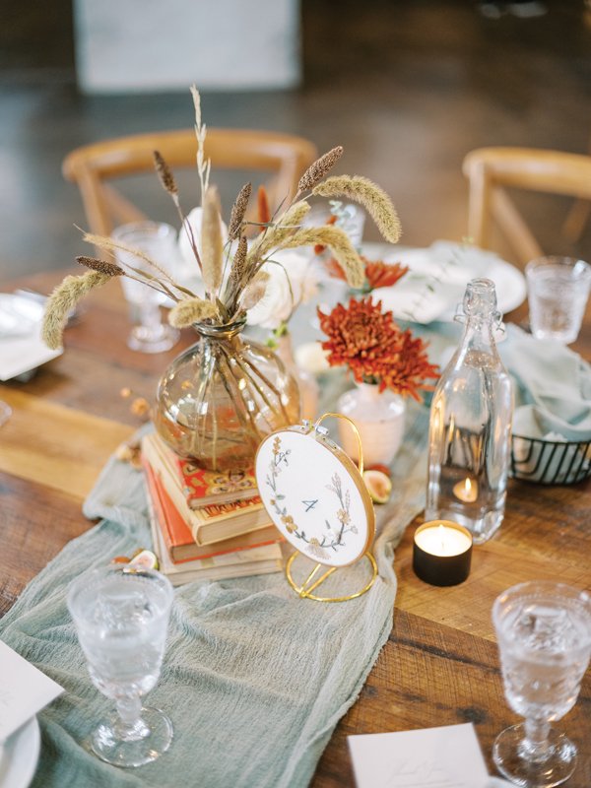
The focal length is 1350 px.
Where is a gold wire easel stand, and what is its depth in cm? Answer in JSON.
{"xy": [311, 578], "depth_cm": 127.1}
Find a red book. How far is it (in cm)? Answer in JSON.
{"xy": [184, 534], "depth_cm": 126.8}
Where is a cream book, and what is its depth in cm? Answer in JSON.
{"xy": [215, 562], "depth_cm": 127.6}
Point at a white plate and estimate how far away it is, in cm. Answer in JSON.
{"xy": [447, 281], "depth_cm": 170.7}
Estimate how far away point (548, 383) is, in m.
1.435
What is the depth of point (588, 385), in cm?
144.7
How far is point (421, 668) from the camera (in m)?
1.176
